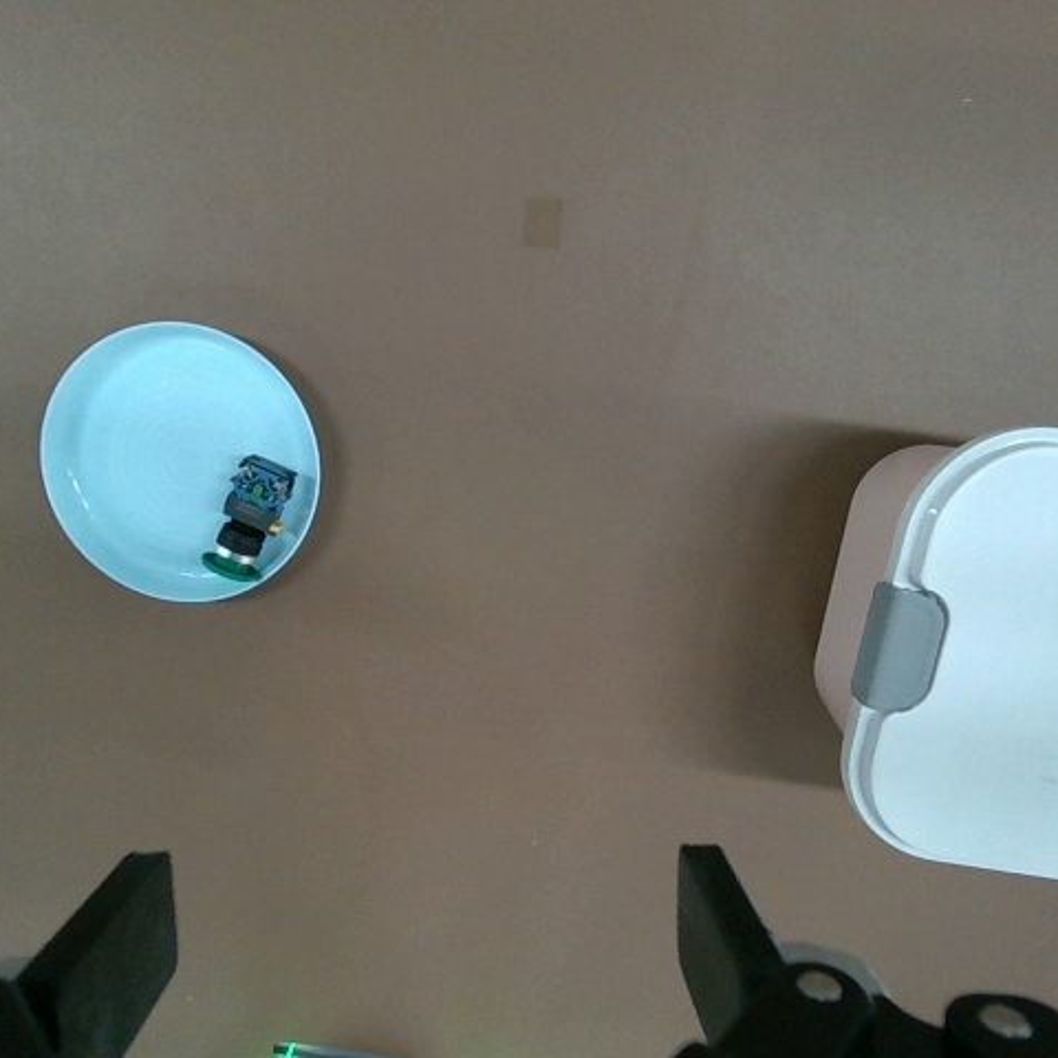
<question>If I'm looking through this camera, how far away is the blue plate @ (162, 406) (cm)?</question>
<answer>around 56.2 centimetres</answer>
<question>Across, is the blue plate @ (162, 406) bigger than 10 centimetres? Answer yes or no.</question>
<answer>yes</answer>
